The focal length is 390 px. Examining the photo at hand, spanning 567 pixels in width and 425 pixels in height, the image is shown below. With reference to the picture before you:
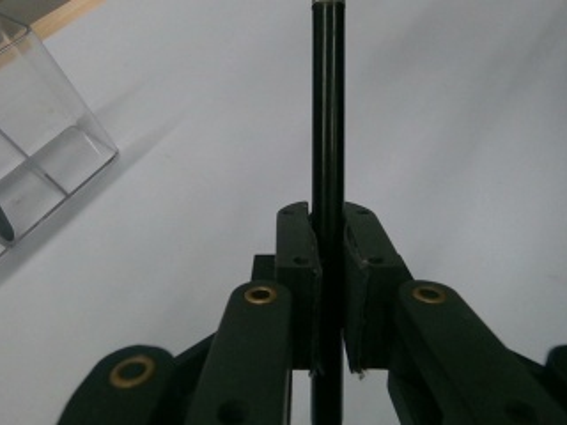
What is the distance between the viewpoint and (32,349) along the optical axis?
0.183m

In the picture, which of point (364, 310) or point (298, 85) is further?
point (298, 85)

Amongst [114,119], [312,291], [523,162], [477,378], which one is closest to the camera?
[477,378]

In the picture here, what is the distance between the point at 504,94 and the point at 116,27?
1.054ft

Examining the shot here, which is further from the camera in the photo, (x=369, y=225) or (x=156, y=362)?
(x=369, y=225)

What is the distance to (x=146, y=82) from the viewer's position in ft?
0.952

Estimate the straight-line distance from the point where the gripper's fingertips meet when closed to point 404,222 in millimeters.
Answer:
92

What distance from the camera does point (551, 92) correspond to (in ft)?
0.727

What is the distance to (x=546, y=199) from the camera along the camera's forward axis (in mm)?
185

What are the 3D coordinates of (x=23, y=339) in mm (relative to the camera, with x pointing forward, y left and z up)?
(187, 127, -62)

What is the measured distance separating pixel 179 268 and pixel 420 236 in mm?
121

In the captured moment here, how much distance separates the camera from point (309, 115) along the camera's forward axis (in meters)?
0.243

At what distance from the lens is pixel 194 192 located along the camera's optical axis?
8.75 inches

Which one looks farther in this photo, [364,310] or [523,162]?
[523,162]

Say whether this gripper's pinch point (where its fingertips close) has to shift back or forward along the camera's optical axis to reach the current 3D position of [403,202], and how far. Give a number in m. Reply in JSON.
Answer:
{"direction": "forward", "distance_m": 0.083}

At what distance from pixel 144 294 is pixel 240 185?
0.078m

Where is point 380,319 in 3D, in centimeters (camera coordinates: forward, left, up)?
(7.2, -1.8, -2.0)

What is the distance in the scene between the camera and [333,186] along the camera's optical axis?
80 millimetres

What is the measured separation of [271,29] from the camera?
12.02 inches

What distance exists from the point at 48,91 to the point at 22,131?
0.025 metres

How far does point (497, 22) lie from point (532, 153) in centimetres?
12.2

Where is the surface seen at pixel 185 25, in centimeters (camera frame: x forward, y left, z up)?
(32.9, 8.4, 16.1)

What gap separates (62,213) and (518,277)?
244 millimetres

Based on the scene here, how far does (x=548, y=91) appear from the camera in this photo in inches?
8.77

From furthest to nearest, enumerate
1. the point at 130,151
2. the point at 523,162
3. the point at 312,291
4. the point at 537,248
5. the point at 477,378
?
the point at 130,151
the point at 523,162
the point at 537,248
the point at 312,291
the point at 477,378

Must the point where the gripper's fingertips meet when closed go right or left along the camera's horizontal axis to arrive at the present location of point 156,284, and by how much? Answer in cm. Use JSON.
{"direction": "left", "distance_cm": 7.3}

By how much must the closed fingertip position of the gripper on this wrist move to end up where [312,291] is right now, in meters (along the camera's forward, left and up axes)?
(-0.044, 0.004, -0.007)
